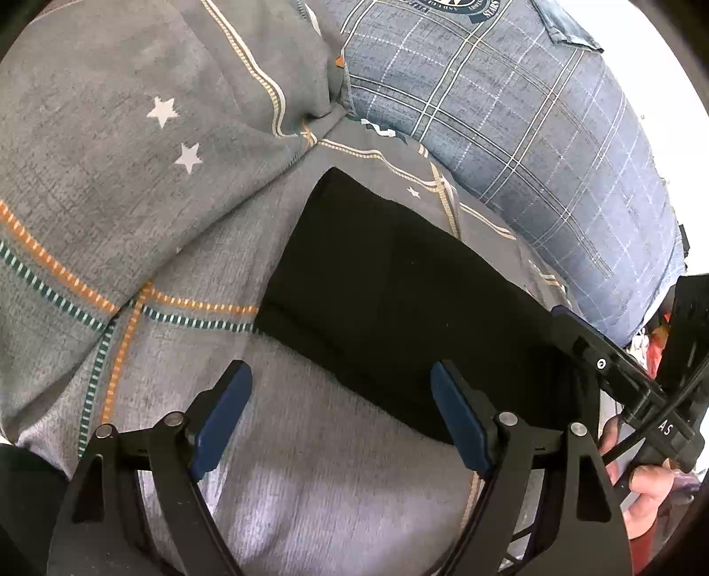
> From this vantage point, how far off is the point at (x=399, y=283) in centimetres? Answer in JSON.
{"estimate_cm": 15.0}
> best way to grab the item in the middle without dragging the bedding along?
Pinch just its near edge and lift gently, keeping the jaws clear of the sheet underneath.
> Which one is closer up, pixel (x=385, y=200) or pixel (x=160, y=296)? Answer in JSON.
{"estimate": "pixel (x=160, y=296)"}
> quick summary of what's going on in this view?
A piece of black fabric is lying on rumpled grey bedding with stars and stitched-look stripes, with a blue checked pillow behind it. The wrist camera's gripper is open in the foreground, and a hand at the right is holding a second gripper device by the far end of the fabric.
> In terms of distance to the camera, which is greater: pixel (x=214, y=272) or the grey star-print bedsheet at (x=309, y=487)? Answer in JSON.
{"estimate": "pixel (x=214, y=272)"}
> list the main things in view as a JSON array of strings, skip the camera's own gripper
["black fabric item", "grey star-print bedding", "blue checked pillow", "second black gripper device", "person's hand"]
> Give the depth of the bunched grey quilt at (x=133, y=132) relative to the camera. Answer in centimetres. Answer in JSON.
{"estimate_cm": 8.0}
